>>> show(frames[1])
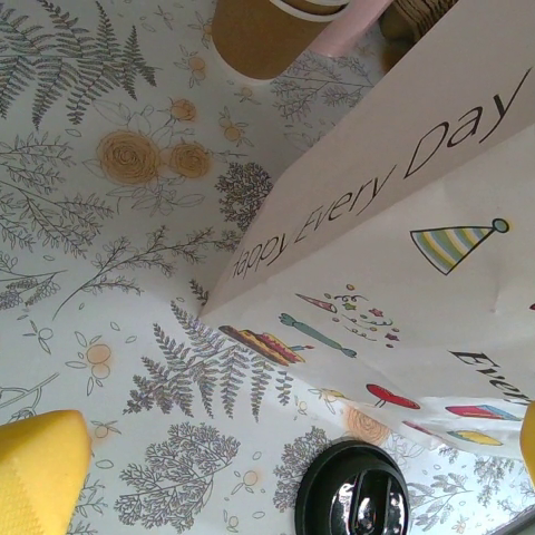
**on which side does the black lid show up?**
Right

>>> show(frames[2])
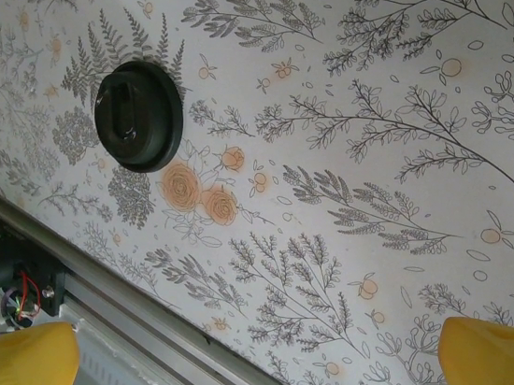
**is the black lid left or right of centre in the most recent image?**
Left

